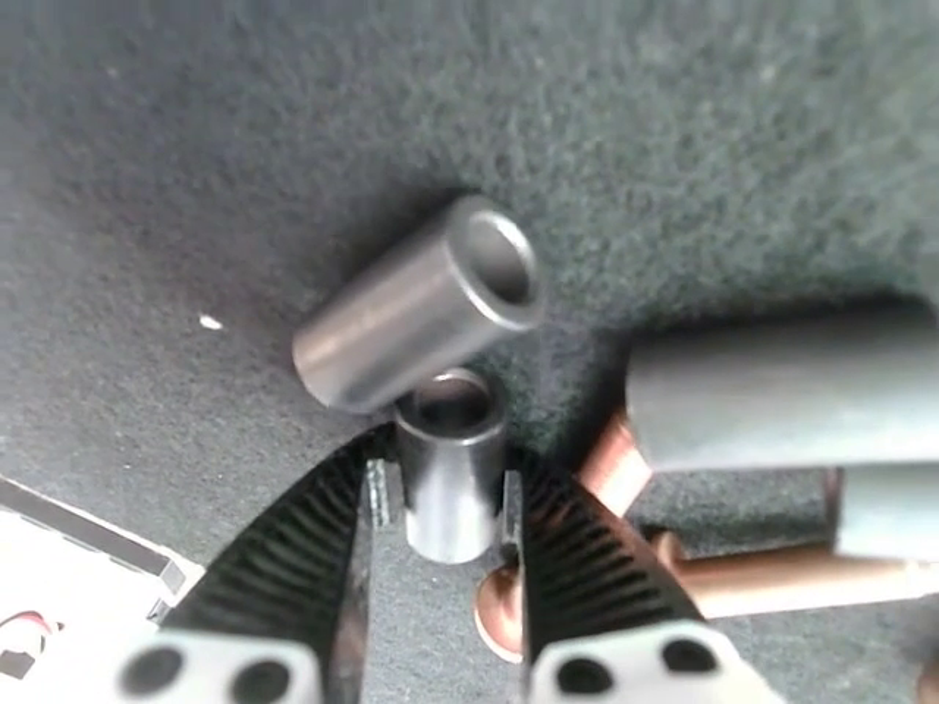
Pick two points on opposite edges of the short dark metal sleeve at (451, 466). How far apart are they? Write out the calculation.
Physical size ≈ 1.8 cm
Endpoints: (401, 466), (505, 466)
Size in the image = 505 - 401 = 104 px
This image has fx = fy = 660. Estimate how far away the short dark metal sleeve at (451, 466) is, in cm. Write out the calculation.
Depth = focal length * physical size / size in the image = 660 * 1.8 / 104 = 11.4 cm
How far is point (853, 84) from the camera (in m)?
0.073
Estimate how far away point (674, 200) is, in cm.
8.8
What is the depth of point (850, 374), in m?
0.085
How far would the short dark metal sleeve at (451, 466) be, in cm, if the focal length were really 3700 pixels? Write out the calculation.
Depth = focal length * physical size / size in the image = 3700 * 1.8 / 104 = 64.0 cm
